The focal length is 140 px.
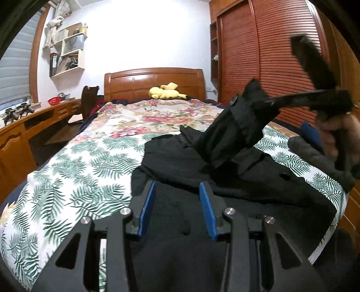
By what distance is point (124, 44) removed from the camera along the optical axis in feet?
4.862

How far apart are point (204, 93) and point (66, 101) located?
2.026 m

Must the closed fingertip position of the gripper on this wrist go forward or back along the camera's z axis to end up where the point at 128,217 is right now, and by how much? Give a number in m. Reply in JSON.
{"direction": "back", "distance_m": 0.059}

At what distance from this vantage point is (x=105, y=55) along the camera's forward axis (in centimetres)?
147.1

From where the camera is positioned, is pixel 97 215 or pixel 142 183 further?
pixel 142 183

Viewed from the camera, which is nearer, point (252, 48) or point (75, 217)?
point (75, 217)

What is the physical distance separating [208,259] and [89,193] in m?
0.310

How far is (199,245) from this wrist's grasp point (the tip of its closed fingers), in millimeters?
121

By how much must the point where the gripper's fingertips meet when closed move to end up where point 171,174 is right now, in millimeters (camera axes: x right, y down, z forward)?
(-17, 30, 215)

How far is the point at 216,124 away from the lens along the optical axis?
27.3 centimetres

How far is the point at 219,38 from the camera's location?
1365 mm

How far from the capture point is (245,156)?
443mm

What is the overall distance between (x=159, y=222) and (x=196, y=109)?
1.313 m

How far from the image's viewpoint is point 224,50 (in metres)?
1.410

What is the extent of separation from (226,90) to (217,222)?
1831mm

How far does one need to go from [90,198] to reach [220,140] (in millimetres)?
335

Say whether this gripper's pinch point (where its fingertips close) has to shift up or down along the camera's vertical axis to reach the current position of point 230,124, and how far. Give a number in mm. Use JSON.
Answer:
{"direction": "up", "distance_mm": 84}

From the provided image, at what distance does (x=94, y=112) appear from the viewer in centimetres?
122.8

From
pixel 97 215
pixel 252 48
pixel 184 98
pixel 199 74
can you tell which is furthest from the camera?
pixel 199 74

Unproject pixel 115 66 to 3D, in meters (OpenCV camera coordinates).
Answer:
(-0.920, -1.212, 1.599)

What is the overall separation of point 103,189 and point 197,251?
0.275m

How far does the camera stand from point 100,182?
0.337 meters

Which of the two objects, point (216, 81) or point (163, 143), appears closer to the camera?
point (163, 143)

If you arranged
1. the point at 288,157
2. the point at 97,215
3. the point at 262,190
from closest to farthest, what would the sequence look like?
1. the point at 97,215
2. the point at 262,190
3. the point at 288,157

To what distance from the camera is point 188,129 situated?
680mm

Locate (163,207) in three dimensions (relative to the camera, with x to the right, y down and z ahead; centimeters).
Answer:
(-3.0, 11.1, 24.5)

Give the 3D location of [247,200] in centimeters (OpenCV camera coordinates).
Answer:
(14.7, 11.0, 25.6)
